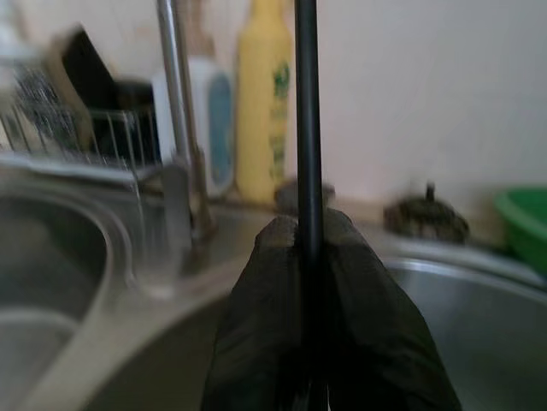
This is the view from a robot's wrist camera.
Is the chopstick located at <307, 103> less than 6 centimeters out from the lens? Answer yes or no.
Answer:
no
